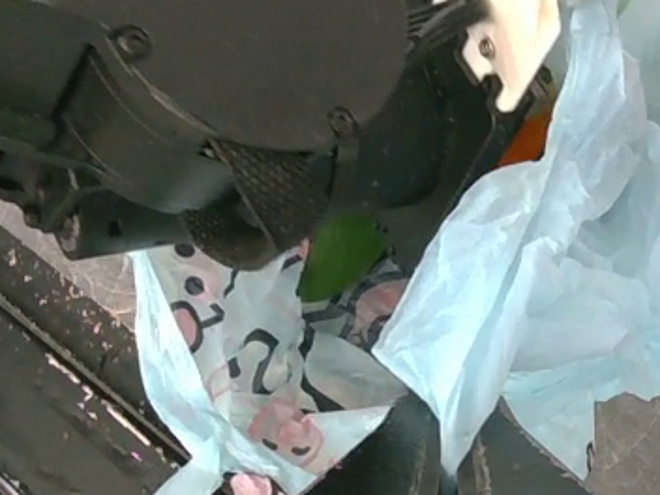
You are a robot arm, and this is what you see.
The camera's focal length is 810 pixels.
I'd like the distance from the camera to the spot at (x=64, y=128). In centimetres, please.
17.0 centimetres
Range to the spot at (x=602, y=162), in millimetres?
161 millimetres
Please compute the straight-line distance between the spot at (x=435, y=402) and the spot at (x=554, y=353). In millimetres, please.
41 millimetres
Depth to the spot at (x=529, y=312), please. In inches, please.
5.3 inches
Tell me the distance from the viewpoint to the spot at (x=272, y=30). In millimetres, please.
140 millimetres
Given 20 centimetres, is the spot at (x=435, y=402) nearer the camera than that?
Yep
